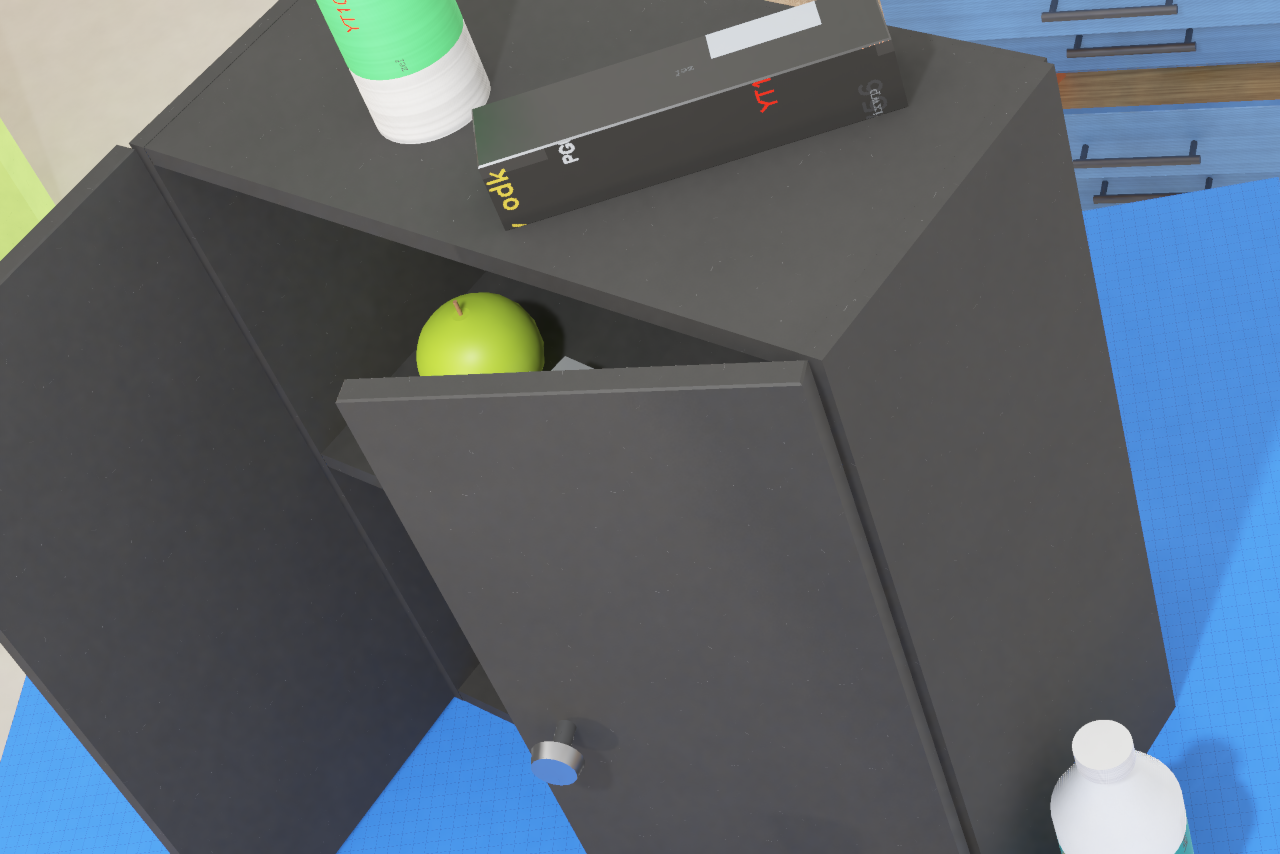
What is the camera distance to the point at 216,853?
4.327 ft

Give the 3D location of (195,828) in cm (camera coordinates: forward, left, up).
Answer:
(129.9, 26.3, -23.7)

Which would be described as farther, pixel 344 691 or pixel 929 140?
pixel 344 691

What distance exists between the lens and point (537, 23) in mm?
1106

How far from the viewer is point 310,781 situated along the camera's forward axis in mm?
1373

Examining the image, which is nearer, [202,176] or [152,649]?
[202,176]

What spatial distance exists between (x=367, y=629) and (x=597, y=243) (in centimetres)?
48.1

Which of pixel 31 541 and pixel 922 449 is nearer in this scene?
pixel 922 449

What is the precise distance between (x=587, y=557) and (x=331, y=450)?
33.8 cm

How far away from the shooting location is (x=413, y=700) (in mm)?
1438

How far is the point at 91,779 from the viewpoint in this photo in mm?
1519

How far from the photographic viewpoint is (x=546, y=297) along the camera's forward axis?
133.5cm

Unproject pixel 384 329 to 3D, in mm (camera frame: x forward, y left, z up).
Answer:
(1310, 152, 58)

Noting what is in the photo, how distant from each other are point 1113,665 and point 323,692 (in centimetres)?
48.2

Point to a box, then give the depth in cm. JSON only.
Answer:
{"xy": [686, 108], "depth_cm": 96.4}

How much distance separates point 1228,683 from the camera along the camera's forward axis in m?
1.312

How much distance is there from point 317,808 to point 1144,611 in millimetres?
528

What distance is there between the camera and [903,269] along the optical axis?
3.008 ft
